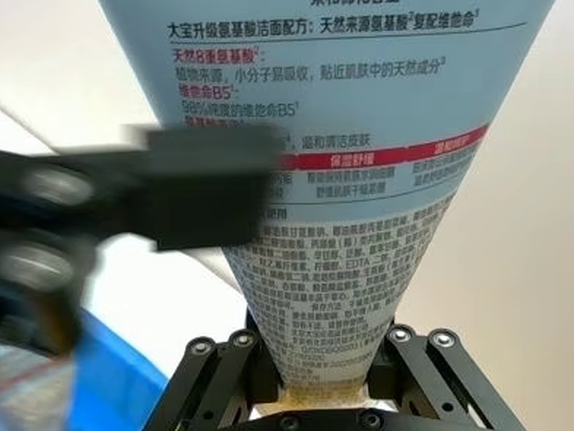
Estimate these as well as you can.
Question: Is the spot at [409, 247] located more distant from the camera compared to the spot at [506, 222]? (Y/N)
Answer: N

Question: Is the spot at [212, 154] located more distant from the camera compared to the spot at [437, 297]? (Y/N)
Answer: N

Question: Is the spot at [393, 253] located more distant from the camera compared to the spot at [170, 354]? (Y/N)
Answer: N

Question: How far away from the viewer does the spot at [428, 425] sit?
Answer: Around 11.8 centimeters.

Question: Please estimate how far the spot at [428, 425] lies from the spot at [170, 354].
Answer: The distance is about 44.1 centimeters.

